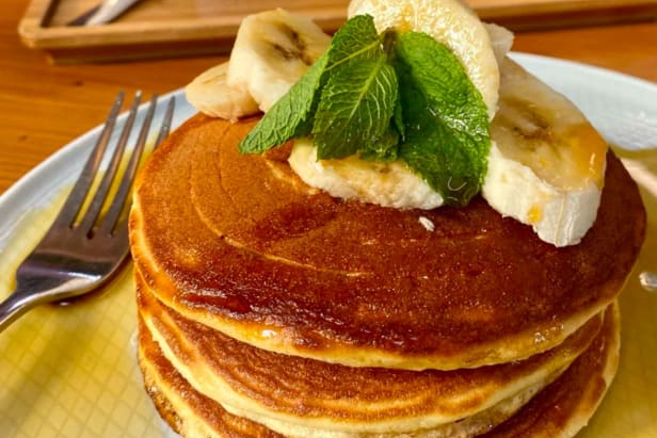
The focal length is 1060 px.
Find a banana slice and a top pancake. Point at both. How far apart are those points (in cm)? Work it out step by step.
Banana slice: at (543, 160), depth ≈ 22.9 cm
Top pancake: at (365, 260), depth ≈ 21.8 cm
Difference in the image plane ≈ 4.4 cm
Depth difference = 22.9 − 21.8 = 1.1 cm
Straight-line distance = √(difference in the image plane² + depth difference²) = √(4.4² + 1.1²) = 4.5 cm
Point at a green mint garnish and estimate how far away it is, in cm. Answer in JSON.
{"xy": [386, 109], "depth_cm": 22.0}
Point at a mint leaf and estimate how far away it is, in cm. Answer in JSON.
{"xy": [441, 118], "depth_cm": 22.6}
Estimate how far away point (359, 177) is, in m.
0.227
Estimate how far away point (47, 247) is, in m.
0.266
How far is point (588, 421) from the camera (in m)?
0.239
